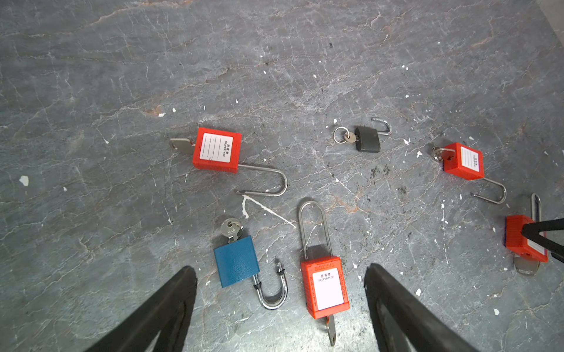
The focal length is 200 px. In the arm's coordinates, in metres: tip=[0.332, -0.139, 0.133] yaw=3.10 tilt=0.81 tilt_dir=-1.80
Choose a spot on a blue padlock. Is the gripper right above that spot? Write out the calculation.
Blue padlock: at (236, 262)
Going straight down, the gripper lands at: (258, 259)
Offset right in the image ≈ -0.022 m
Offset up in the image ≈ -0.002 m
Image right, in the arm's axes = (cos(yaw), sin(yaw)) = (cos(3.10), sin(3.10)) = (-0.999, 0.042)
Image up, in the arm's axes = (-sin(yaw), cos(yaw)) = (-0.042, -0.999)
Move = offset right × image right + offset up × image up = -0.022 × (-0.999, 0.042) + (-0.002) × (-0.042, -0.999) = (0.022, 0.001) m
Target = tip + move = (0.332, -0.139) + (0.022, 0.001) = (0.354, -0.138) m
Distance to move = √(0.022² + 0.001²) = 0.022 m
Lined up (within 0.02 m)? 0.022 ≥ 0.02, so no
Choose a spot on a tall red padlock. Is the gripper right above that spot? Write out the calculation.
Tall red padlock: at (325, 286)
Going straight down, the gripper lands at: (258, 259)
Offset right in the image ≈ 0.065 m
Offset up in the image ≈ -0.023 m
Image right, in the arm's axes = (cos(yaw), sin(yaw)) = (cos(3.10), sin(3.10)) = (-0.999, 0.042)
Image up, in the arm's axes = (-sin(yaw), cos(yaw)) = (-0.042, -0.999)
Move = offset right × image right + offset up × image up = 0.065 × (-0.999, 0.042) + (-0.023) × (-0.042, -0.999) = (-0.064, 0.026) m
Target = tip + move = (0.332, -0.139) + (-0.064, 0.026) = (0.268, -0.113) m
Distance to move = √((-0.064)² + 0.026²) = 0.069 m
Lined up (within 0.02 m)? 0.069 ≥ 0.02, so no
